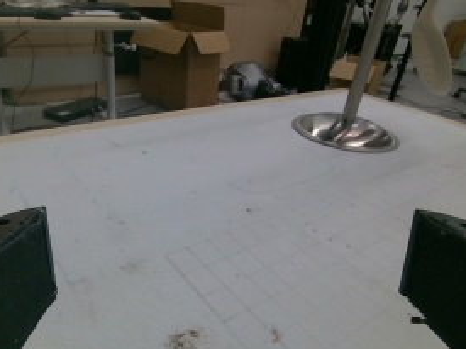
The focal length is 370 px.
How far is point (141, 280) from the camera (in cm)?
25.0
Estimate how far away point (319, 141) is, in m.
0.488
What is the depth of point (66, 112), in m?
2.196
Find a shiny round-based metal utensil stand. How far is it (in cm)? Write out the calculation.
Pixel: (358, 136)
Edges: (293, 123), (397, 141)
Size in the image = √((397 - 293)² + (141 - 123)²) = 106 px
Actual size ≈ 14.3 cm
Depth = focal length · actual size / size in the image = 370 · 14.3 / 106 = 49.9 cm
